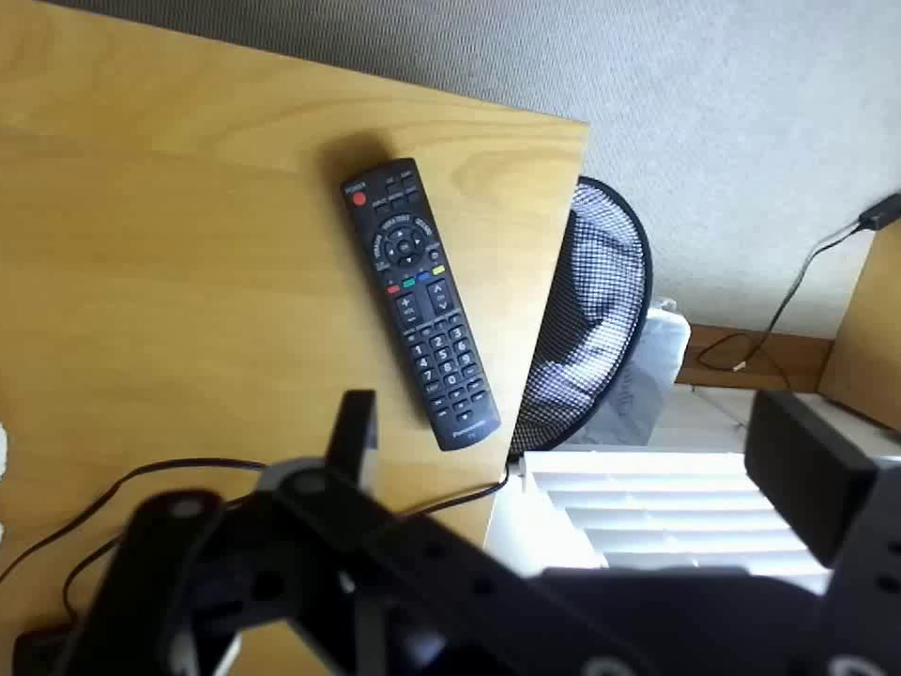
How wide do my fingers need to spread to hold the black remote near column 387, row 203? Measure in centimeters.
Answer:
4.6cm
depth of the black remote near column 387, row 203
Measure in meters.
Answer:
0.420m
